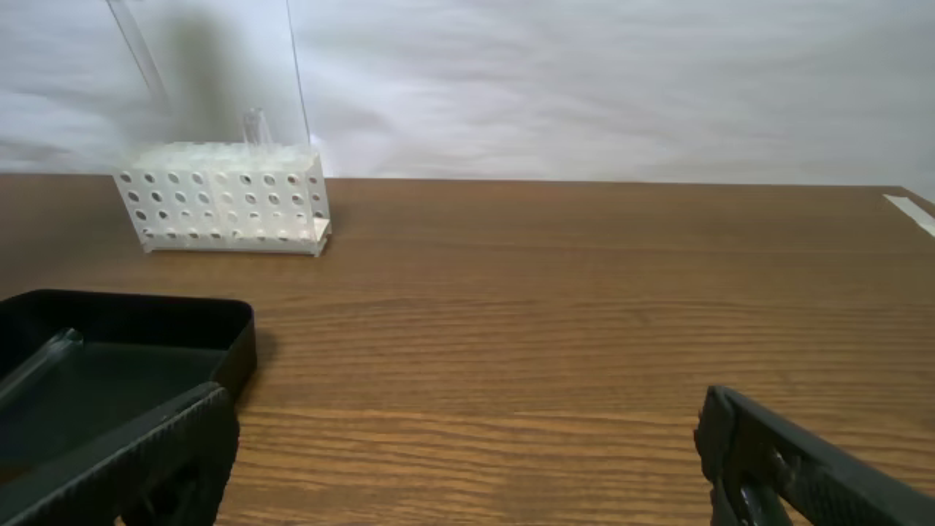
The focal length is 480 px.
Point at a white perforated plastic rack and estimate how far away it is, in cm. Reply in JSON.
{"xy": [219, 196], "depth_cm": 44.3}
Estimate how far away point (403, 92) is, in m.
0.57
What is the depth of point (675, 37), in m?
0.52
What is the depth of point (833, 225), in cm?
52.0
